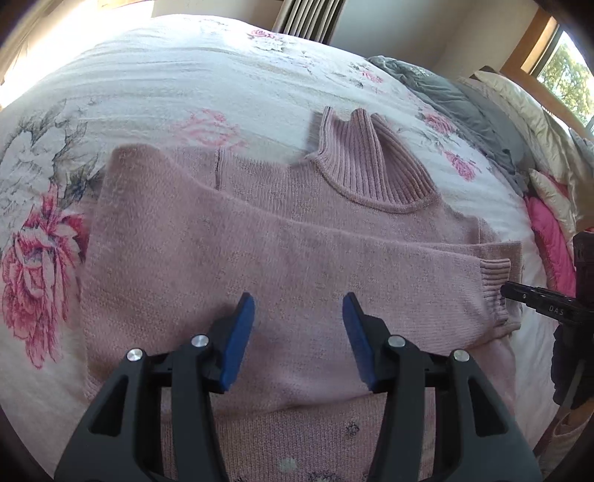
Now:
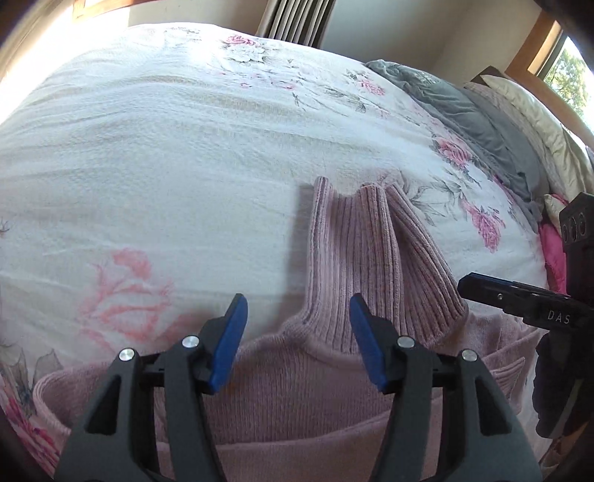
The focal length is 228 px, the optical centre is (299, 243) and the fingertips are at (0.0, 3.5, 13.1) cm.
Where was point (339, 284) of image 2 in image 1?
[340, 154]
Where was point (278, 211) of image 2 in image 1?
[300, 118]
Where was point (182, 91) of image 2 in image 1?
[231, 57]
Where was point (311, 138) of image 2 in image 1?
[321, 91]
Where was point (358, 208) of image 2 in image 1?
[352, 124]
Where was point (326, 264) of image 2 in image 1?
[331, 143]
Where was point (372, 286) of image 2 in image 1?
[363, 161]
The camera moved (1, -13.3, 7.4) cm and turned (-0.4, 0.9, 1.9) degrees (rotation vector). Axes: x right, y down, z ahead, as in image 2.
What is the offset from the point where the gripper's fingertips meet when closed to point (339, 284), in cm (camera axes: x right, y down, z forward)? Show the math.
Same point in image 1: (340, 154)
Lens distortion: too large to triangulate
Estimated depth ≈ 16.3 cm
Right of the camera ≈ 3.0 cm
Down from the camera ≈ 3.0 cm
From the fingertips = (right, down, depth) − fingertips = (3.0, 3.0, 16.3) − (0.0, 3.5, 13.1) = (3.0, -0.5, 3.2) cm
If I closed now, would that point be between the fingertips? no
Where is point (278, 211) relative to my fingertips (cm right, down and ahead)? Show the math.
Same point in image 1: (300, 118)
Lens distortion: too large to triangulate
Estimated depth ≈ 17.4 cm
Right of the camera = (x − centre x) × depth / focal length = (278 − 299) × 17.4 / 228 = -1.6 cm
Down from the camera = (y − centre y) × depth / focal length = (211 − 243) × 17.4 / 228 = -2.4 cm
From the fingertips = (right, down, depth) − fingertips = (-1.6, -2.4, 17.4) − (0.0, 3.5, 13.1) = (-1.6, -5.9, 4.3) cm
If I closed now, would that point be between the fingertips? no
